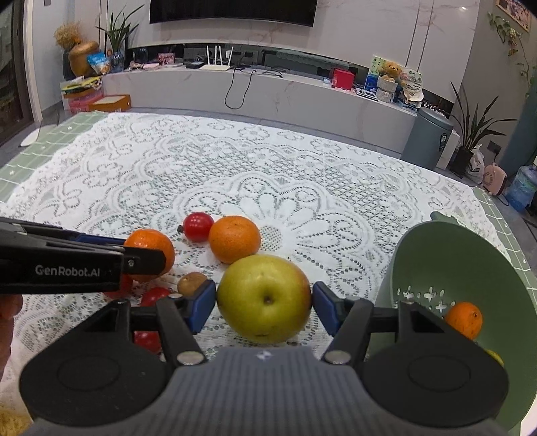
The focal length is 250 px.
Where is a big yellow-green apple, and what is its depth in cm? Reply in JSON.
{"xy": [263, 295], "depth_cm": 12.7}
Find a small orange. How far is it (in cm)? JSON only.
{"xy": [465, 317], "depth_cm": 17.5}
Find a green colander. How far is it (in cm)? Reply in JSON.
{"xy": [442, 264], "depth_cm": 21.4}
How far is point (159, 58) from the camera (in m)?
1.59
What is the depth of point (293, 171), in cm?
37.7
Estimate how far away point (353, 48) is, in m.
1.34
